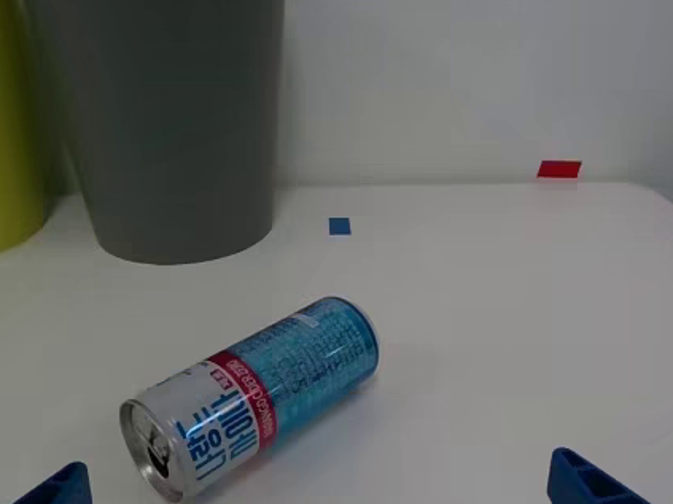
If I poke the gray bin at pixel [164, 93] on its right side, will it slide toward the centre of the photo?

no

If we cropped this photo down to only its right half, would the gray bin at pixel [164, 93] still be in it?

no

